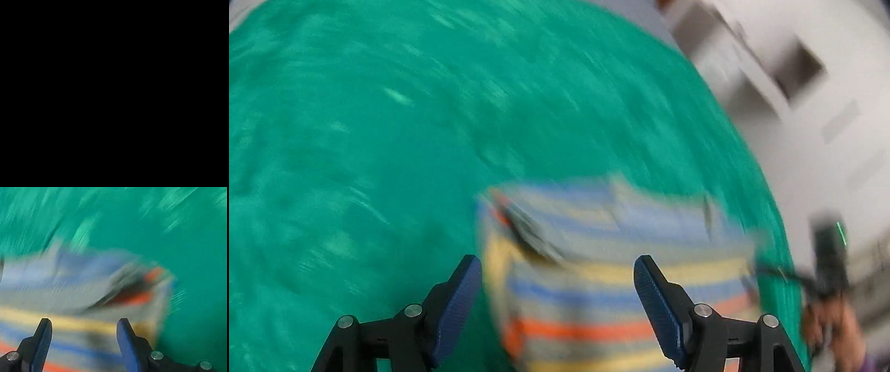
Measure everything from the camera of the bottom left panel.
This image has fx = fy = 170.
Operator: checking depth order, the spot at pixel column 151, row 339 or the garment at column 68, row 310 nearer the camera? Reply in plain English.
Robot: Between the spot at pixel column 151, row 339 and the garment at column 68, row 310, the one closer to the camera is the spot at pixel column 151, row 339.
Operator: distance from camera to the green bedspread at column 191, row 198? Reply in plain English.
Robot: As far as I can tell, the green bedspread at column 191, row 198 is 154 mm from the camera.
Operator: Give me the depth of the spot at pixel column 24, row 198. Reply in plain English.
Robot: From the lens, the spot at pixel column 24, row 198 is about 340 mm away.
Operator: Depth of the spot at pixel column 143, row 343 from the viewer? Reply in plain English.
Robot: As far as I can tell, the spot at pixel column 143, row 343 is 92 mm from the camera.
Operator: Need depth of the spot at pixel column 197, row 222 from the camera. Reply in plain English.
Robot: The estimated depth of the spot at pixel column 197, row 222 from the camera is 143 mm.
